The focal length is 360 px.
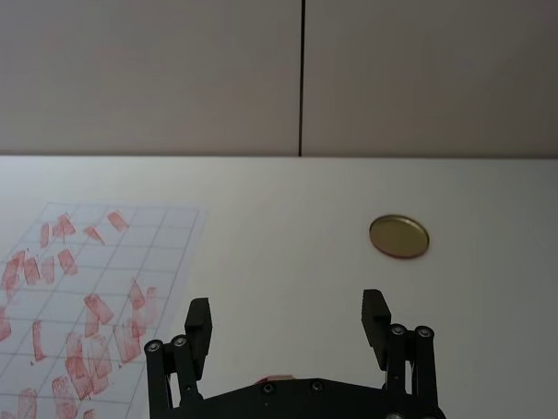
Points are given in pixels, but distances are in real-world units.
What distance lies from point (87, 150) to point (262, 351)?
1.367 feet

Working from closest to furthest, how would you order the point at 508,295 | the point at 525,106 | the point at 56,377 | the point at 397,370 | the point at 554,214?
the point at 397,370 < the point at 56,377 < the point at 508,295 < the point at 554,214 < the point at 525,106

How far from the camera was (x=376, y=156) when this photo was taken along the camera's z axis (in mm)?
537

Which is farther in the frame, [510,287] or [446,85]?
[446,85]

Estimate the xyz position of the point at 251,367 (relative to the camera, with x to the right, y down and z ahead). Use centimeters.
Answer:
(-2.3, 13.3, 30.2)

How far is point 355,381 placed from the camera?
0.293m

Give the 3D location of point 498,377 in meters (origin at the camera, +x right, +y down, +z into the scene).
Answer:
(0.179, 0.137, 0.295)

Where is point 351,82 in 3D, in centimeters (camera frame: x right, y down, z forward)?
(9.3, -16.2, 46.4)

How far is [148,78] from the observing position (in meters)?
0.468

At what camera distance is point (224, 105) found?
0.491 meters

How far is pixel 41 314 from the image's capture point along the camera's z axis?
339 mm

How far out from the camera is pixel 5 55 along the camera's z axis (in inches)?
17.87

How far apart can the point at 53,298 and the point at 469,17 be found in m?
0.533

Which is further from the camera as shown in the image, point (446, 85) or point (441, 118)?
point (441, 118)

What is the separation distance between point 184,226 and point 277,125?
196mm

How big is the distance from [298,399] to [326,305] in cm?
24.1

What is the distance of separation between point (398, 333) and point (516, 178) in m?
0.420

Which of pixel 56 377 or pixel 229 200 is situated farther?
pixel 229 200

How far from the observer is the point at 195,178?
479 mm

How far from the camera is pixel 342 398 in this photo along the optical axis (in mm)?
109

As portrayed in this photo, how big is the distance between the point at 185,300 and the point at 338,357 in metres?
0.152

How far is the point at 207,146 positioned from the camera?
536 mm

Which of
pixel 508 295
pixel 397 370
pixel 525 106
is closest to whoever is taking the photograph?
pixel 397 370
